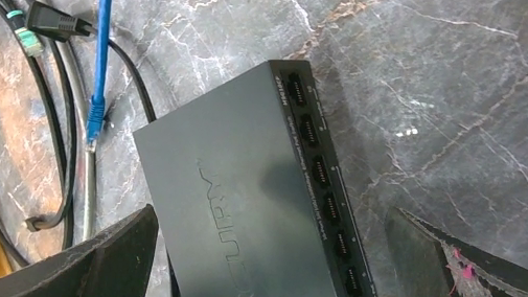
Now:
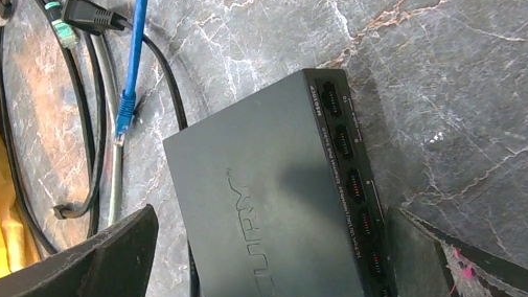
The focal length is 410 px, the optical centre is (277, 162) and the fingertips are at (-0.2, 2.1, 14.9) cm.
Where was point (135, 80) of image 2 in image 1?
[103, 84]
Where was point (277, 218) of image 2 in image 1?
[247, 205]
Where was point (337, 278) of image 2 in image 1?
[305, 260]
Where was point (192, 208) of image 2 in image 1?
[165, 200]
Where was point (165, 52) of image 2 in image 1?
[133, 55]
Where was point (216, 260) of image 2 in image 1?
[190, 249]
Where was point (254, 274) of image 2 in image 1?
[226, 260]
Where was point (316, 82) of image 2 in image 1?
[281, 72]
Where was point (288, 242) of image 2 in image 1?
[258, 227]
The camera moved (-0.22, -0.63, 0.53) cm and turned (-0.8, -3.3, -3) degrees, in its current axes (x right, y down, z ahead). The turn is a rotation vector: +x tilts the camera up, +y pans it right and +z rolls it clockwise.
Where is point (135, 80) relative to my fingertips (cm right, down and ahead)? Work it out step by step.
In image 1: (103, 84)
Lens distortion: small
Corrected for the turn = (103, 84) rotated by (0.8, 3.3, 3) degrees = (134, 72)
Parallax in y = 72 - 80 = -8 px, too small to triangulate
Estimated depth ≈ 25.3 cm
Right of the camera = (x - centre x) · depth / focal length = (135 - 277) · 25.3 / 410 = -8.8 cm
Down from the camera = (y - centre y) · depth / focal length = (80 - 162) · 25.3 / 410 = -5.1 cm
Offset = (right, down, depth) - fingertips = (-8.8, -5.1, 25.3) - (-0.2, 2.1, 14.9) = (-8.6, -7.2, 10.4) cm
If I closed now, would that point be between the fingertips? no
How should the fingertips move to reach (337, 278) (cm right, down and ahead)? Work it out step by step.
In image 1: (305, 260)
Lens distortion: small
Corrected for the turn = (305, 260) rotated by (0.8, 3.3, 3) degrees = (324, 256)
Parallax in y = 256 - 278 = -22 px
Pixels from centre = 256 - 162 = 94 px
Depth = (focal length · move down - pixels from centre · move ahead) / parallax = (410 · (-0.63) - 94 · 0.53) / (-22) = (-258.3 - 49.82) / (-22) = -308.12 / (-22) = 14.0 cm
Right of the camera = (x - centre x) · depth / focal length = (337 - 277) · 14.0 / 410 = 2.0 cm
Down from the camera = (y - centre y) · depth / focal length = (278 - 162) · 14.0 / 410 = 4.0 cm
Offset = (right, down, depth) - fingertips = (2.0, 4.0, 14.0) - (-0.2, 2.1, 14.9) = (2.2, 1.9, -0.9) cm
If I closed now, would that point be between the fingertips? maybe
